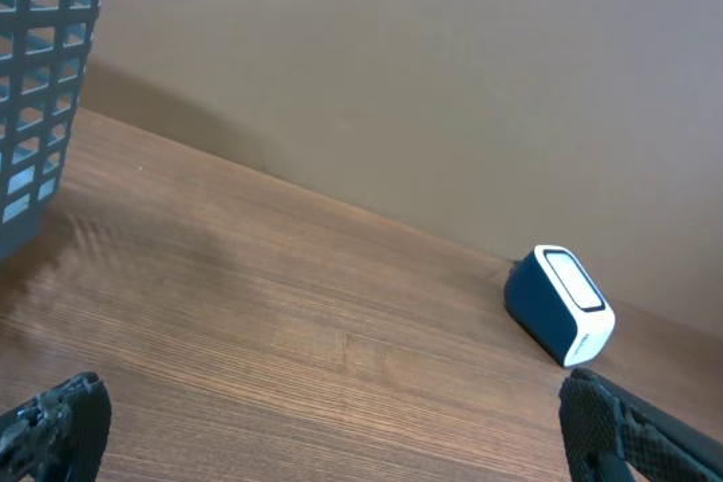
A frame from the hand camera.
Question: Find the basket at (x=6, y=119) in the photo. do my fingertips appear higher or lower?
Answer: lower

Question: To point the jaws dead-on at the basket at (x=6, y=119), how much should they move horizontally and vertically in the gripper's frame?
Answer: 7.0 inches to the left; 1.1 inches up

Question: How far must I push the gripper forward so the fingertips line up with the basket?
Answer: 6.6 inches

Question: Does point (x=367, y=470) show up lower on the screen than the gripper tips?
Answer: yes

